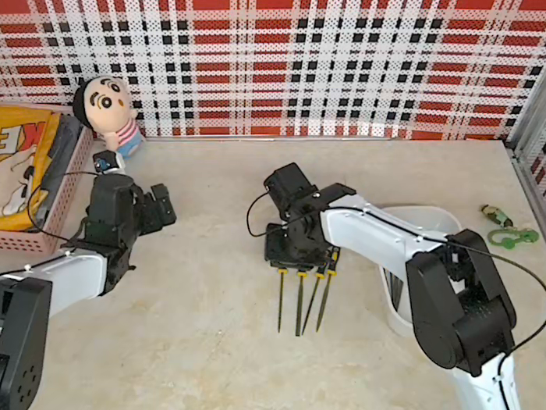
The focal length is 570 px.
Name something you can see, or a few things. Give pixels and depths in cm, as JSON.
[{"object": "pink perforated basket", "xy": [1, 239], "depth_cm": 102.1}, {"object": "cartoon boy plush doll", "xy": [103, 101], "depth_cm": 110.6}]
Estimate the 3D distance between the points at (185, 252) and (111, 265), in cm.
32.3
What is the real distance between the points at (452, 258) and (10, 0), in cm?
84.6
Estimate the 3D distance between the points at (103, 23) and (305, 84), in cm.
42.7
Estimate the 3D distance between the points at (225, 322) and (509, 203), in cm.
62.3
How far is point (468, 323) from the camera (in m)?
0.599
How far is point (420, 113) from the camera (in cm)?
124.1
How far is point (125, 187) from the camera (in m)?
0.788
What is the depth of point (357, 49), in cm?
112.5
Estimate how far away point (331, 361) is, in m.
0.928
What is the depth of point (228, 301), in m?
0.994
